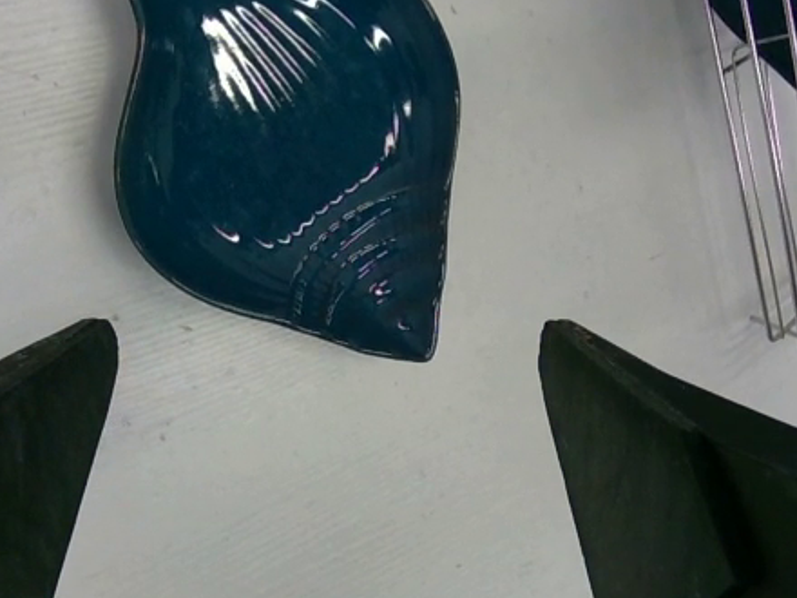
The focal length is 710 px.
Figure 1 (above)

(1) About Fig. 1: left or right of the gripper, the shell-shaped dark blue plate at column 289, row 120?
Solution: Left.
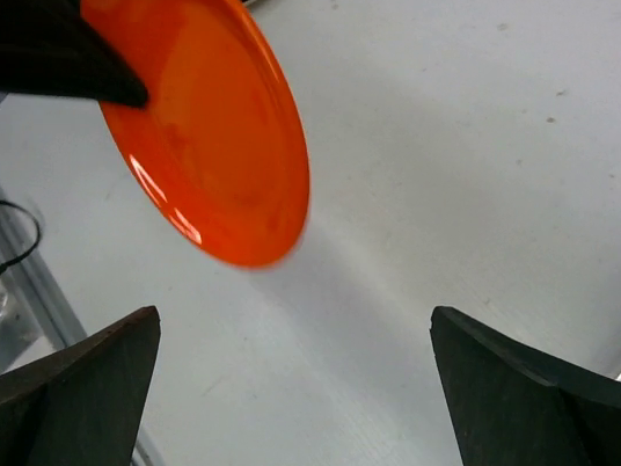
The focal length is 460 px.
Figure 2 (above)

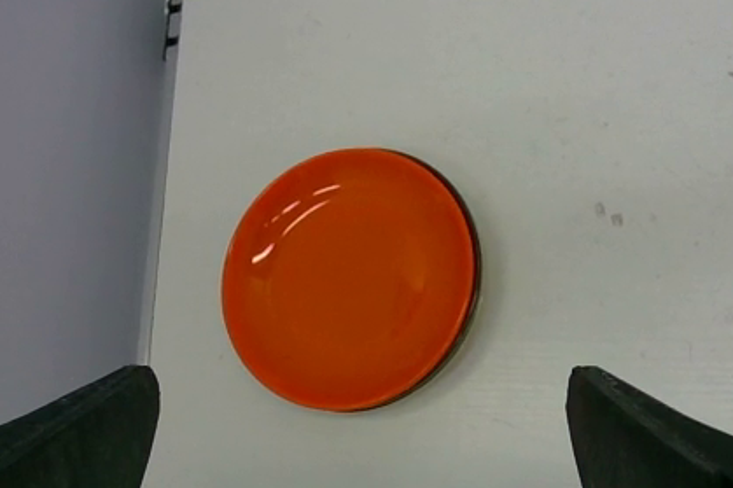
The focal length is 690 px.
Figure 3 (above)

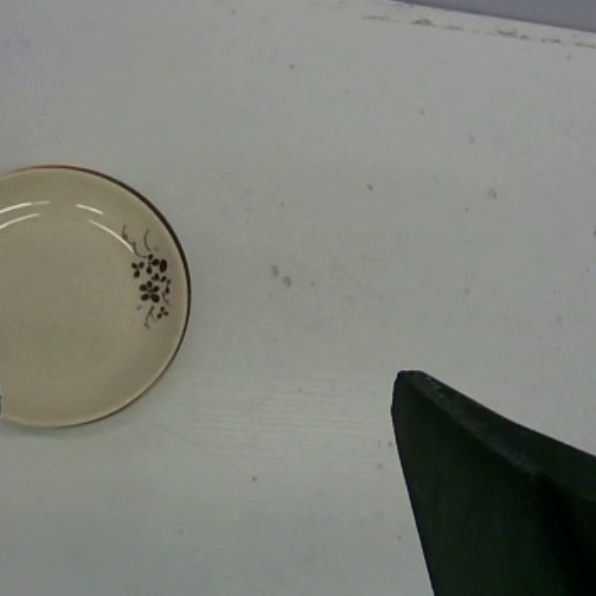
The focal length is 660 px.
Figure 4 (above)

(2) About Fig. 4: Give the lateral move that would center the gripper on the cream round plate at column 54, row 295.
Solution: Left by 9.0 cm.
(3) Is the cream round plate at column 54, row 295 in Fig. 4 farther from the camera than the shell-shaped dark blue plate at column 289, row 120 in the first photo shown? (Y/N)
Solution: Y.
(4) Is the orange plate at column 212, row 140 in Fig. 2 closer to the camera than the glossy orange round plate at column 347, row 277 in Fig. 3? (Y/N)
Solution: Y.
